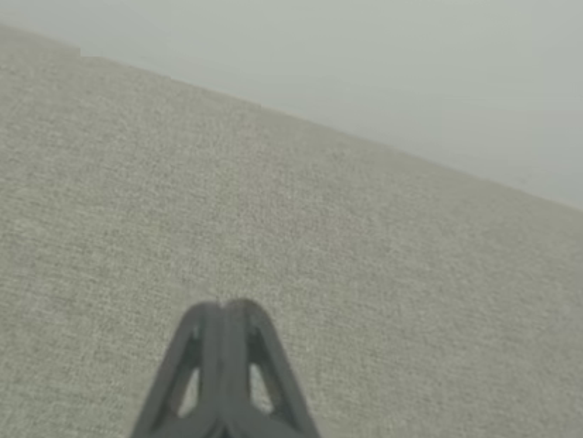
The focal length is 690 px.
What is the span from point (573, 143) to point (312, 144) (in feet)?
1.100

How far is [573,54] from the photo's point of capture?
23.54 inches

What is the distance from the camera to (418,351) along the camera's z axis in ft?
0.898

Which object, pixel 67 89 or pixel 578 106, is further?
pixel 578 106

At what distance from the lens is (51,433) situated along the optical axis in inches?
7.42

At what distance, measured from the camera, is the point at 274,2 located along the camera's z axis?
1.883 feet

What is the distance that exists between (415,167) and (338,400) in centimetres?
22.3

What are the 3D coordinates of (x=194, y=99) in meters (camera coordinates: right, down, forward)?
(-0.058, -0.071, 0.416)

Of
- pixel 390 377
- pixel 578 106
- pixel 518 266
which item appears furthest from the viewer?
pixel 578 106

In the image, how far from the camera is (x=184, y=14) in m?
0.578

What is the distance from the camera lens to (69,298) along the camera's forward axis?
0.233 m

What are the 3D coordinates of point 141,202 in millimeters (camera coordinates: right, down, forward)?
(-64, -7, 294)

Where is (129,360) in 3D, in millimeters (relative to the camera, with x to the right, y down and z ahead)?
(-53, 45, 220)

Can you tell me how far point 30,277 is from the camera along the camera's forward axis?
0.770ft

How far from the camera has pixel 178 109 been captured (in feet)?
1.300

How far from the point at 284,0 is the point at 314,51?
49 millimetres

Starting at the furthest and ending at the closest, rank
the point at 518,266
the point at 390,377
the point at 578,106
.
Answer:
the point at 578,106 > the point at 518,266 > the point at 390,377

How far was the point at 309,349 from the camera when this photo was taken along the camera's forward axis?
253mm

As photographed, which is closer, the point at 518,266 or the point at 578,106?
the point at 518,266

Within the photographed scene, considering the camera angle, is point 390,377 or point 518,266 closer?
point 390,377

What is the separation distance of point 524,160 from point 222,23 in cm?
29.8

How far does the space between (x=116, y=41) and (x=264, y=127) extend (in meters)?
0.241

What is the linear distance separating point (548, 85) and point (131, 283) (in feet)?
1.565
